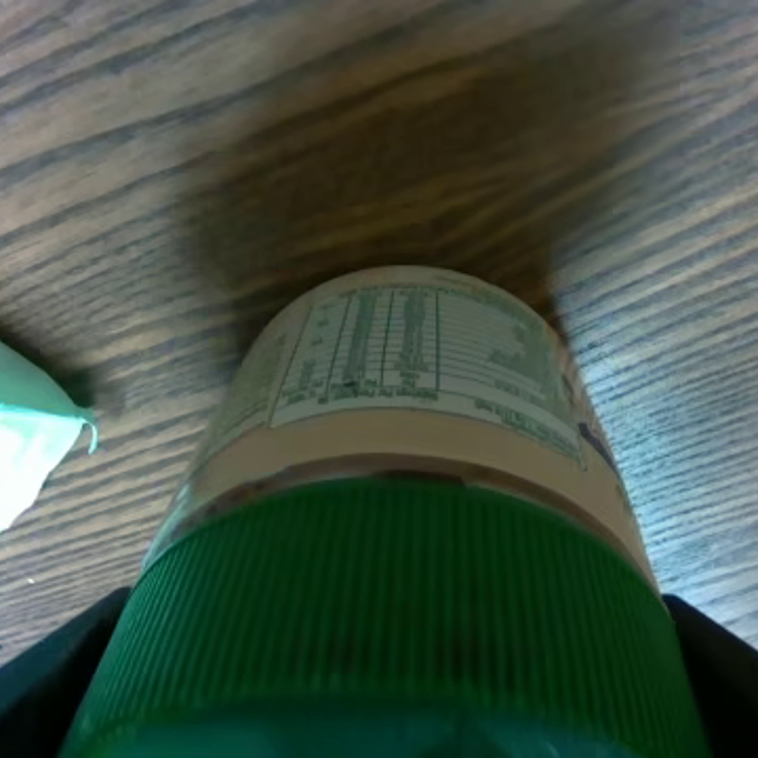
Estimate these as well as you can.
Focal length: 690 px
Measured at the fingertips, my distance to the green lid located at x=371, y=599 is 40 mm.
